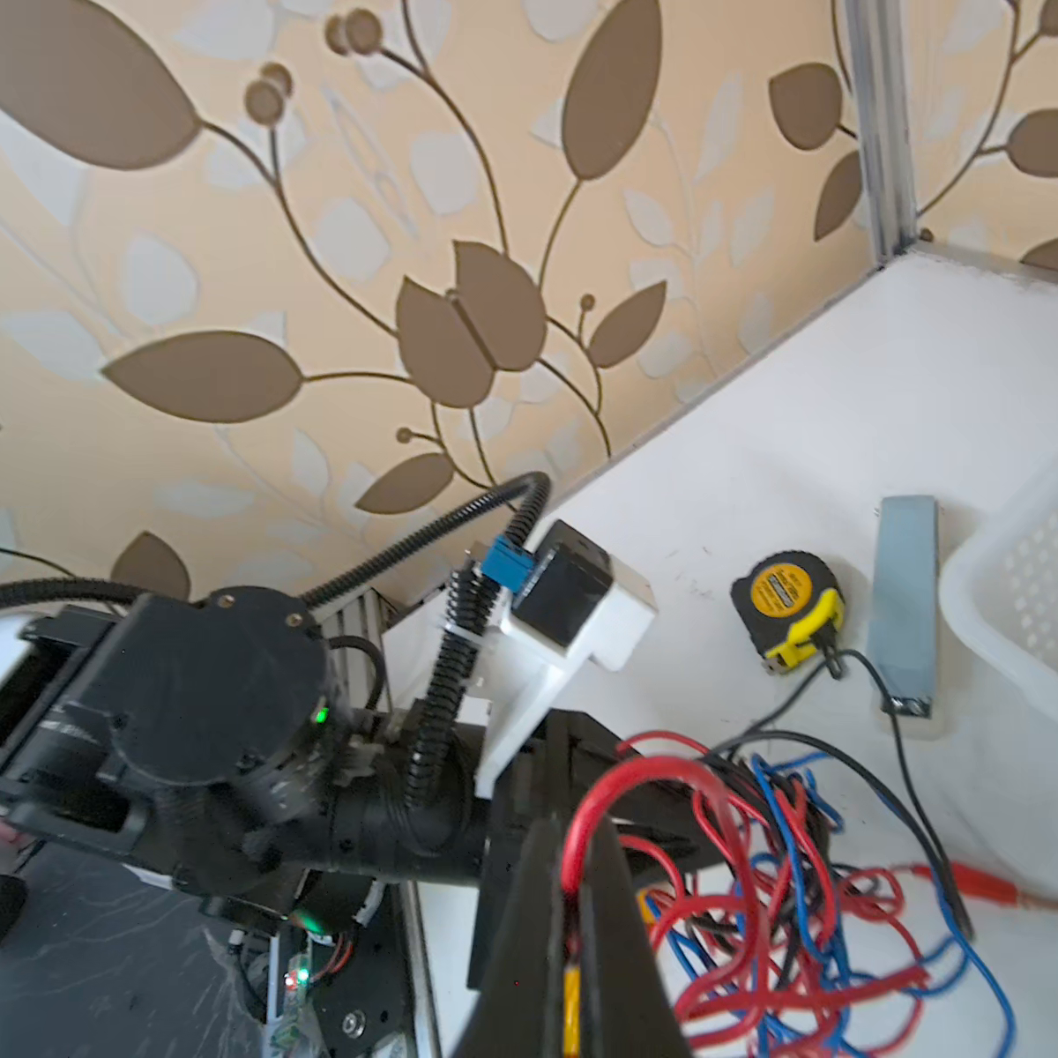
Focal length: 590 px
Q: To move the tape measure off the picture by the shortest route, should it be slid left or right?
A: right
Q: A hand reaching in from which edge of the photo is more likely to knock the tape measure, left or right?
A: right
